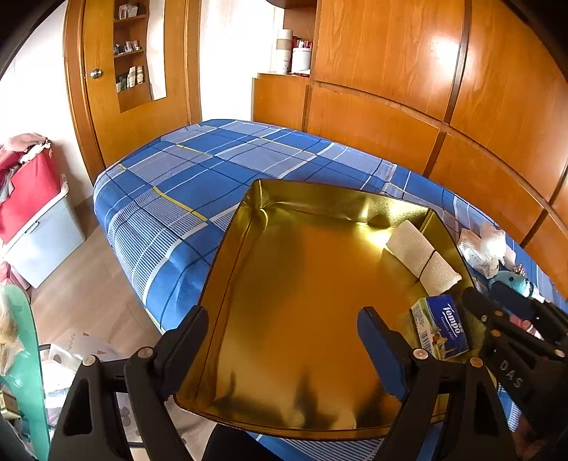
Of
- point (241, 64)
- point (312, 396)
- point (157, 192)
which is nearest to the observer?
point (312, 396)

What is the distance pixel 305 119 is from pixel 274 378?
0.650 meters

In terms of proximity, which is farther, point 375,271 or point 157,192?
point 157,192

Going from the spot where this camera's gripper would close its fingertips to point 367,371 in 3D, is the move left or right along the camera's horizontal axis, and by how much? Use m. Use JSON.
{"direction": "right", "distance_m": 0.078}

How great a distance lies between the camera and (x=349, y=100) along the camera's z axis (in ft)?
1.514

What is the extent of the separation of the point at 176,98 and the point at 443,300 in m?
1.847

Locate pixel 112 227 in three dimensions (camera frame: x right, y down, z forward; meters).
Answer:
(-0.284, -0.033, 0.281)

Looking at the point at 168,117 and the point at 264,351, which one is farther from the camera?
the point at 168,117

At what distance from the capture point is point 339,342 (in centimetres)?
18.5

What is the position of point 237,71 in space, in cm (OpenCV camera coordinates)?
(-29.3, -115.0, 106.4)

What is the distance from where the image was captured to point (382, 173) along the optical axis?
42.4 centimetres

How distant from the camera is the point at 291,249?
26.1 centimetres

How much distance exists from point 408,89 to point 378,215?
0.369 metres

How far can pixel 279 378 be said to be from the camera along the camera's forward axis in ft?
0.526

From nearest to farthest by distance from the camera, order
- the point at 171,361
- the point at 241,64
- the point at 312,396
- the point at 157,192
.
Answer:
1. the point at 171,361
2. the point at 312,396
3. the point at 157,192
4. the point at 241,64

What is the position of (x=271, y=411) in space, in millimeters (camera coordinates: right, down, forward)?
(-9, 132, 139)

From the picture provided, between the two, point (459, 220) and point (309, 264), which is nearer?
point (309, 264)

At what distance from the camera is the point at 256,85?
638 mm

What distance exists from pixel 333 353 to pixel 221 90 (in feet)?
5.543

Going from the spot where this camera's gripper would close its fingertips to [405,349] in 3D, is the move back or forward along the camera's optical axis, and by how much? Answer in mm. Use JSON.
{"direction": "back", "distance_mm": 60}

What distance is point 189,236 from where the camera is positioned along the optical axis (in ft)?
0.844

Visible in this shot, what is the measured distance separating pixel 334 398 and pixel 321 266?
144mm

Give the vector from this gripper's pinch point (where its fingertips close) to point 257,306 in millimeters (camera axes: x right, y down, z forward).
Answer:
(-24, 23, 76)

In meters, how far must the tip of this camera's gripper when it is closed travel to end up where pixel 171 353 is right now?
0.075

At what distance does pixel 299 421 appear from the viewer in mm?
134

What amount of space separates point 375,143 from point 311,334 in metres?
0.519

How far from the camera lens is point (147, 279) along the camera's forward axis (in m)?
0.230
